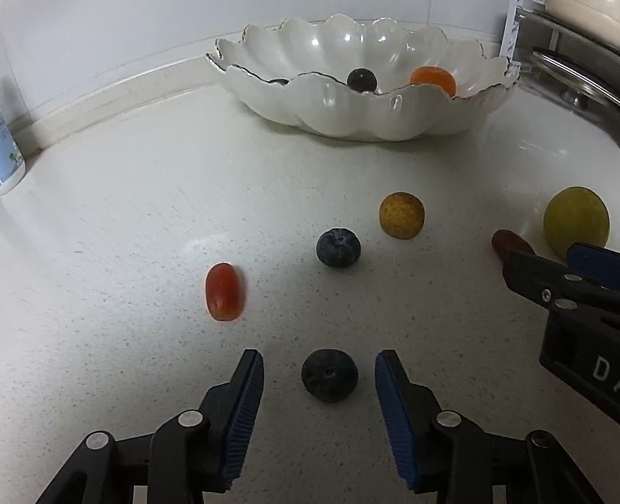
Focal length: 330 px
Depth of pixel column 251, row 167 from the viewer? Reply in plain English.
23.4 centimetres.
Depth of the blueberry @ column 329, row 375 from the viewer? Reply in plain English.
12.0 centimetres.
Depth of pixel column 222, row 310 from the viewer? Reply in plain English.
14.6 centimetres.
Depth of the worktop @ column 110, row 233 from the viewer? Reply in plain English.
19.9 centimetres.
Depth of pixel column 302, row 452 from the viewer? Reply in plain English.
11.1 centimetres.
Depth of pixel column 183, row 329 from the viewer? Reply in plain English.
14.9 centimetres.
